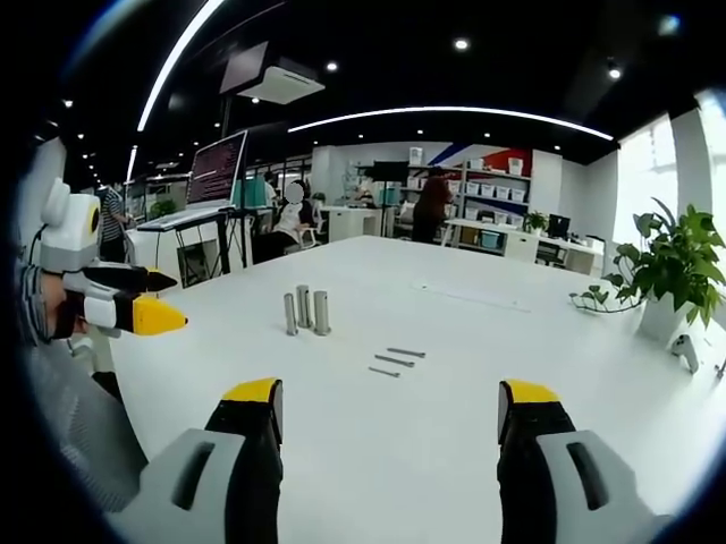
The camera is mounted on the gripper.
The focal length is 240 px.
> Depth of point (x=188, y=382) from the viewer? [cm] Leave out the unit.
20.0
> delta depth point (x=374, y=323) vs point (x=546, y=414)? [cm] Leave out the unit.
30.6
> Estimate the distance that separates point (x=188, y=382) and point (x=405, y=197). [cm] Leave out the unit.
567.6
